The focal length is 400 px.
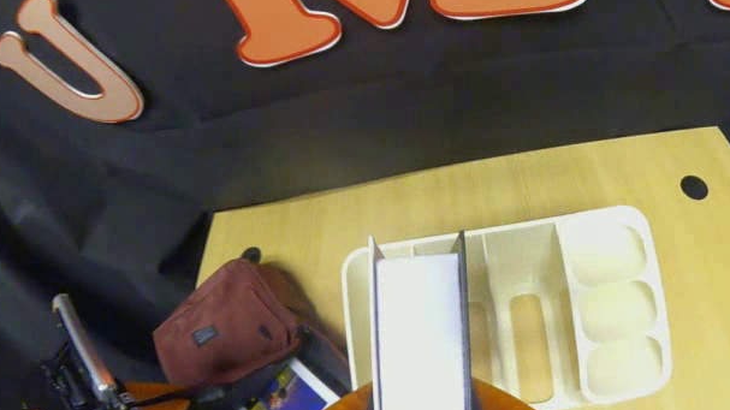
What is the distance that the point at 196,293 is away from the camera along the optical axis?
1.917 ft

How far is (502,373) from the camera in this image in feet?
1.471

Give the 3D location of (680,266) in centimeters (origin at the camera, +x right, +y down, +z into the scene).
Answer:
(47.7, 10.0, 43.7)

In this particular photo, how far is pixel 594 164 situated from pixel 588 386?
0.464 meters

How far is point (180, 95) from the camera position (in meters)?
0.454

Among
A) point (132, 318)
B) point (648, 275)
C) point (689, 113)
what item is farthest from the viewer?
point (132, 318)

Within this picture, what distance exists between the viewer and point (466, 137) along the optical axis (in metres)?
0.546

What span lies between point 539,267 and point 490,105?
25.5 cm

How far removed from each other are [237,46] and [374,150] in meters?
0.285

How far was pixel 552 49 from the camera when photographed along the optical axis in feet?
1.186

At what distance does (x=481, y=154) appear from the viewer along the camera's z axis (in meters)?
0.596

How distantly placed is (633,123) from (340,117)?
461mm

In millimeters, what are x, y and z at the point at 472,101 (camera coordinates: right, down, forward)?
(133, -152, 464)

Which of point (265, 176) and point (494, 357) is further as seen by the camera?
point (265, 176)

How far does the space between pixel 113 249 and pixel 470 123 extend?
33.85 inches

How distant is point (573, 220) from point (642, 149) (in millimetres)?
380

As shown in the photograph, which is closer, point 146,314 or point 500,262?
point 500,262

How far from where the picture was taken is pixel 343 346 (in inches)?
22.32

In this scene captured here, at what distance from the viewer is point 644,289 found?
0.317m

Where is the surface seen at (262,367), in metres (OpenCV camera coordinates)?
(-0.143, 0.243, 0.464)

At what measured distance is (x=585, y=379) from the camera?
297 millimetres

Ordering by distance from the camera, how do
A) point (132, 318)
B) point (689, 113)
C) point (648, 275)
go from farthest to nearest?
point (132, 318), point (689, 113), point (648, 275)
